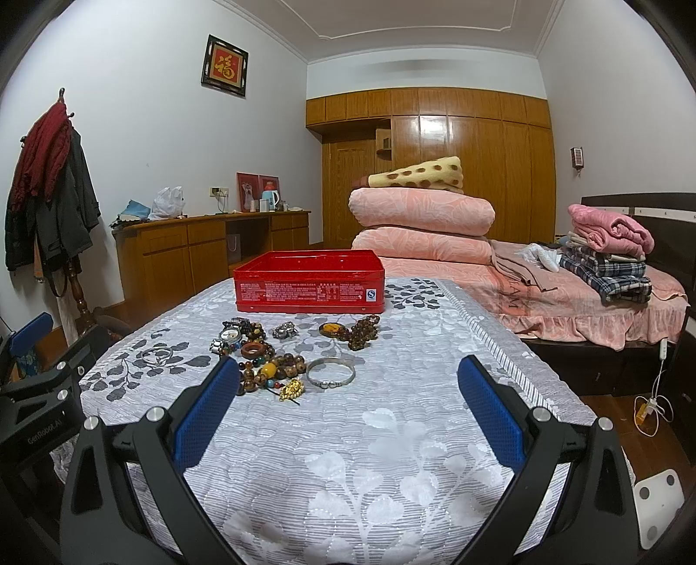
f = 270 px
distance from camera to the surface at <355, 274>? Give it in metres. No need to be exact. around 0.4 metres
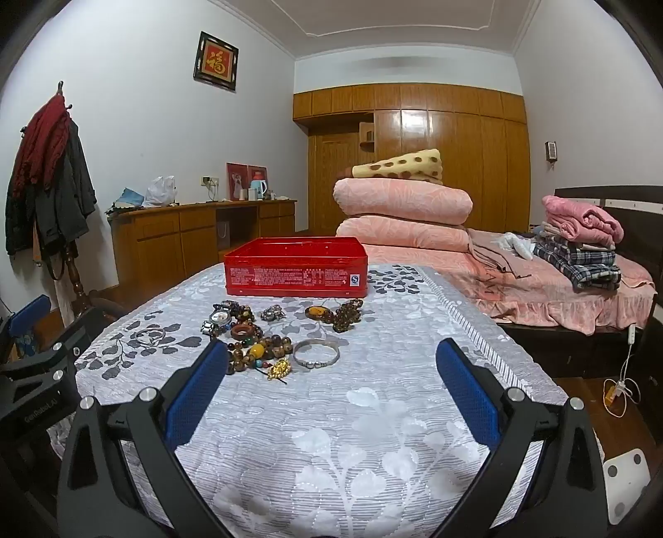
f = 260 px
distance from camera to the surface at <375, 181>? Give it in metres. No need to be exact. around 1.1 metres
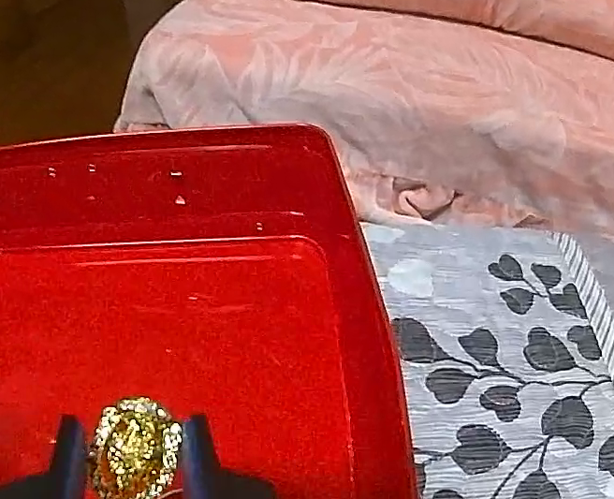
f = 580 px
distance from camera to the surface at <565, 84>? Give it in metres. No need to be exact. around 0.6 metres
